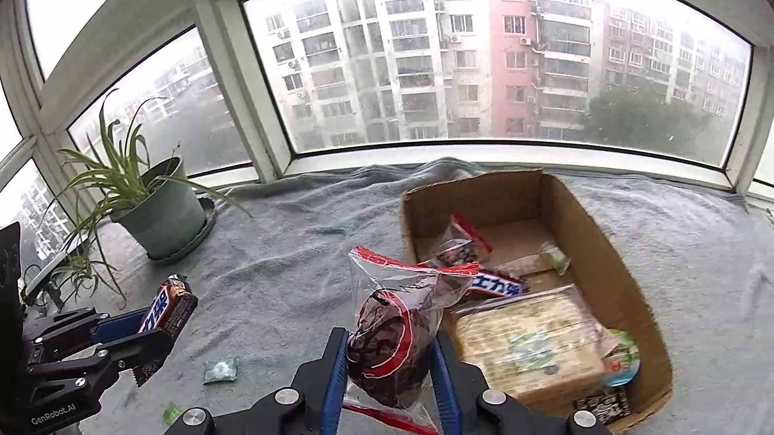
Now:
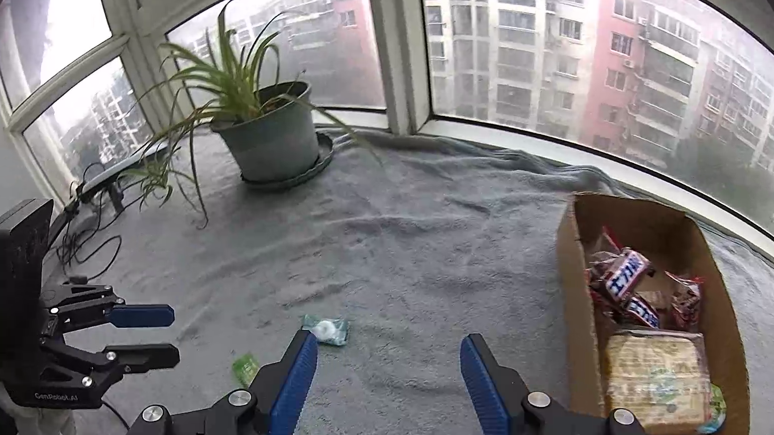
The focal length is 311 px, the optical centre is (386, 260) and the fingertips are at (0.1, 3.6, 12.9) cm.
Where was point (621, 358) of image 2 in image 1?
[470, 337]
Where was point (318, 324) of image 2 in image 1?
[215, 366]
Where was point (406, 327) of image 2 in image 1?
[280, 353]
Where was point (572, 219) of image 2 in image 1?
[402, 218]
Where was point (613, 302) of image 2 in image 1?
[457, 285]
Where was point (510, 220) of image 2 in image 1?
[365, 234]
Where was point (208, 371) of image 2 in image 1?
[148, 425]
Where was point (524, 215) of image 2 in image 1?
[378, 225]
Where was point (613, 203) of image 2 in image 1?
[449, 189]
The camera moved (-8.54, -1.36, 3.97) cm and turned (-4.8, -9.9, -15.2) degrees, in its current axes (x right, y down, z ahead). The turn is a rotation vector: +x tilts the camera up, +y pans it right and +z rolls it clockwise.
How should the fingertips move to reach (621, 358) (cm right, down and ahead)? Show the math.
Same point in image 1: (470, 337)
Lens distortion: too large to triangulate
Depth by eye: about 16.6 cm
Right of the camera: about 16.8 cm
Down from the camera: about 7.0 cm
From the fingertips = (right, down, depth) - fingertips = (16.8, 7.0, 16.6) - (0.1, 3.6, 12.9) = (16.7, 3.4, 3.7) cm
If I closed now, would that point be between the fingertips? no
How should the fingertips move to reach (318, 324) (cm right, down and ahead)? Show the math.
Same point in image 1: (215, 366)
Lens distortion: too large to triangulate
Depth by eye: about 26.5 cm
Right of the camera: about -6.0 cm
Down from the camera: about 5.6 cm
From the fingertips = (right, down, depth) - fingertips = (-6.0, 5.6, 26.5) - (0.1, 3.6, 12.9) = (-6.1, 2.0, 13.6) cm
If I closed now, would that point be between the fingertips? no
